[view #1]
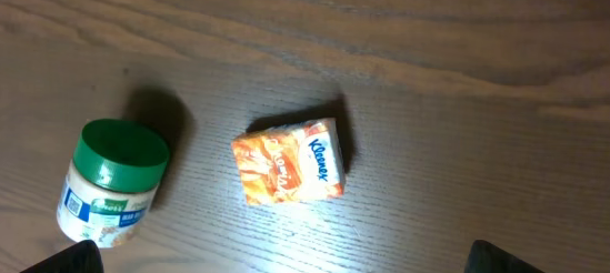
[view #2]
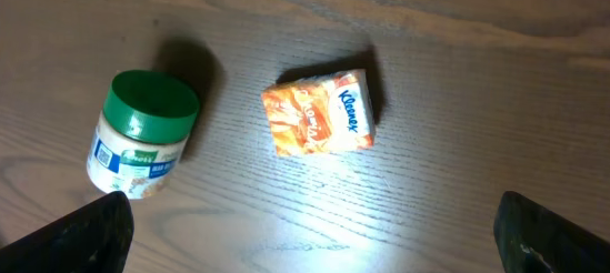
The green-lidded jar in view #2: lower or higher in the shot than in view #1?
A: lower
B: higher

B: higher

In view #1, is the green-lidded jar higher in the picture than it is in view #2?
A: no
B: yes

A: no

